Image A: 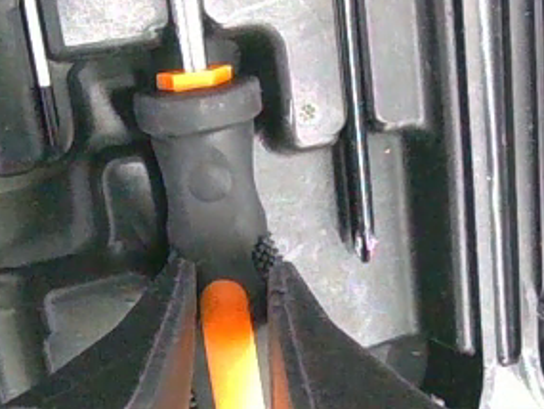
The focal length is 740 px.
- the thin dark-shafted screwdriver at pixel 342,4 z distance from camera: 15.3 centimetres
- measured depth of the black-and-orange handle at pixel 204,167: 14.1 centimetres
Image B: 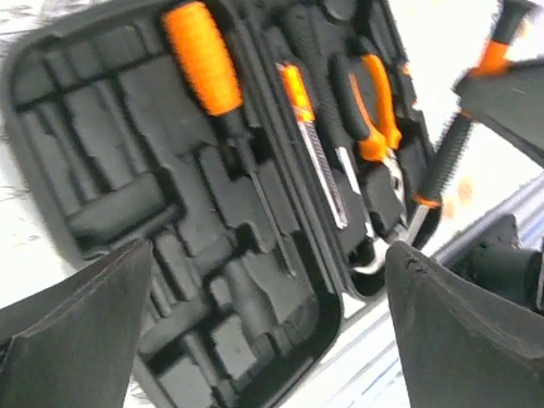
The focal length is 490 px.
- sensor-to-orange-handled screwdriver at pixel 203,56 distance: 27.0 centimetres
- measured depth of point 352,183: 36.8 centimetres
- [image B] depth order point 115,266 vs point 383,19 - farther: point 383,19
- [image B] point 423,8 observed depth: 46.4 centimetres
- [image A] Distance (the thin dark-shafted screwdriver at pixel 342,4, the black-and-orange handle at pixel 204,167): 4.5 centimetres
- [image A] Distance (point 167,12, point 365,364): 7.9 centimetres
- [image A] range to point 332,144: 16.7 centimetres
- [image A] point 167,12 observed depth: 13.9 centimetres
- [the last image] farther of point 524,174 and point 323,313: point 524,174
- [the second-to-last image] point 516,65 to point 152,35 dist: 8.0 centimetres
